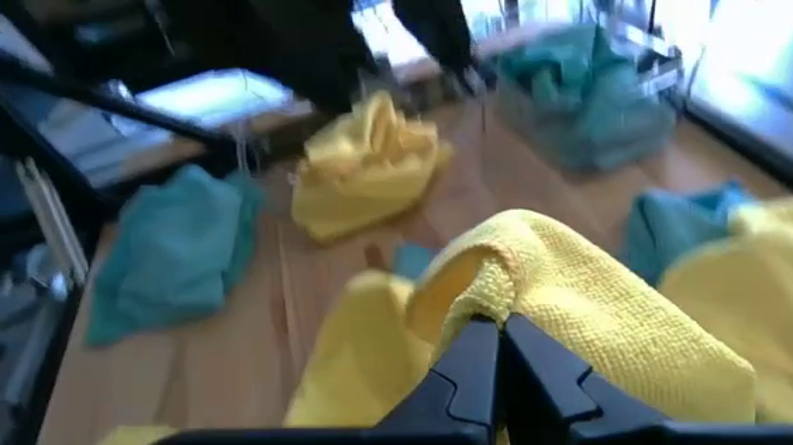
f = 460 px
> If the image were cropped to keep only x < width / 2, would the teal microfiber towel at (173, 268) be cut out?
no
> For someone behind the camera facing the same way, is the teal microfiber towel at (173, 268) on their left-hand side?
yes
